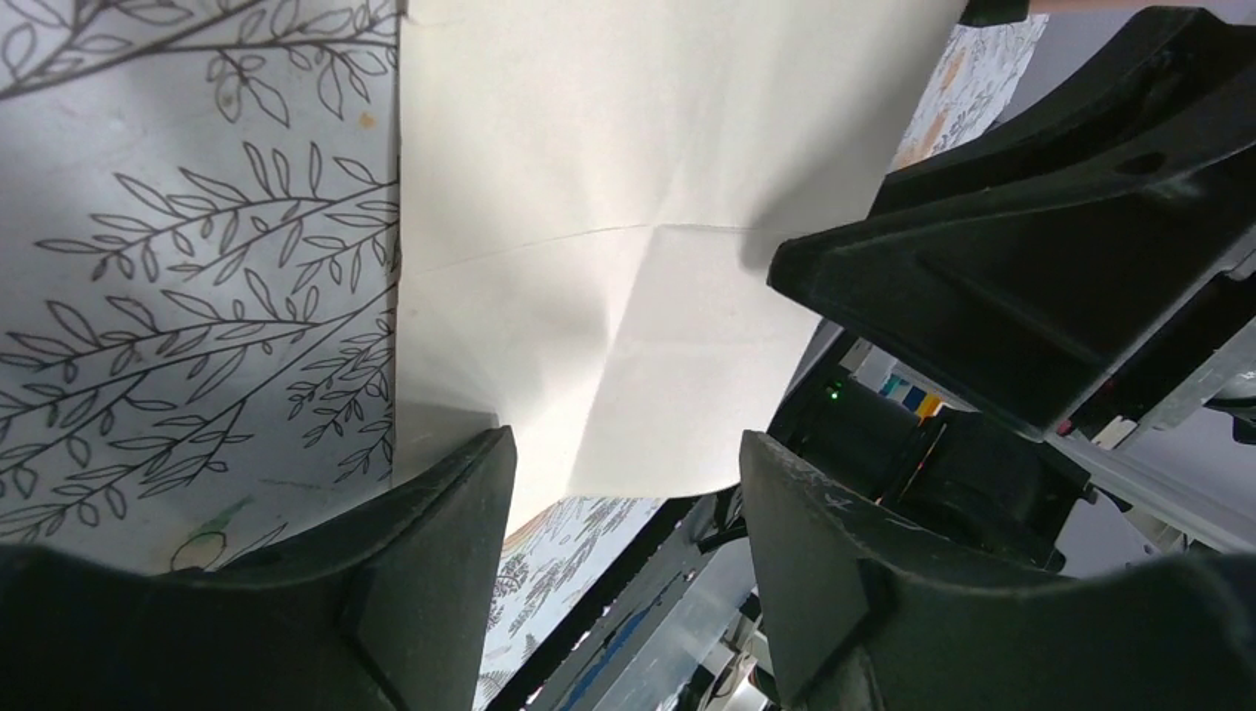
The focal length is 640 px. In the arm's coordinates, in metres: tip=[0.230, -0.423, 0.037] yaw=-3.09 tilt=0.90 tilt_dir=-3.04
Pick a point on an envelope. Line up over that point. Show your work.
Envelope: at (643, 137)
Where the gripper would land: (551, 395)
Error right in the image ≈ 0.033 m
Error up in the image ≈ 0.056 m
Image right, in the arm's axes = (cos(yaw), sin(yaw)) = (cos(-3.09), sin(-3.09)) = (-0.999, -0.052)
Image up, in the arm's axes = (-sin(yaw), cos(yaw)) = (0.052, -0.999)
Move = error right · image right + error up · image up = 0.033 · (-0.999, -0.052) + 0.056 · (0.052, -0.999) = (-0.030, -0.058) m
Goal = tip + move = (0.230, -0.423) + (-0.030, -0.058) = (0.200, -0.481) m
Length of the move = √((-0.030)² + (-0.058)²) = 0.065 m
Lined up already (within 0.02 m)? 0.065 ≥ 0.02, so no
